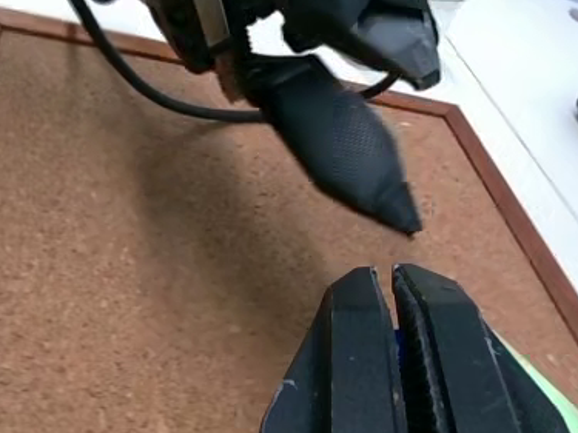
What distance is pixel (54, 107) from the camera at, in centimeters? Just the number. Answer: 27.5
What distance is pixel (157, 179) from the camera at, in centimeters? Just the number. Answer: 26.1
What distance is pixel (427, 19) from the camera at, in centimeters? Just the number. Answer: 13.9
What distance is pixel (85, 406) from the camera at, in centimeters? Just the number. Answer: 17.6
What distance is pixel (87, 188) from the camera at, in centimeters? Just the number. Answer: 24.3
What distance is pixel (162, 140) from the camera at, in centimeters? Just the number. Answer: 28.2
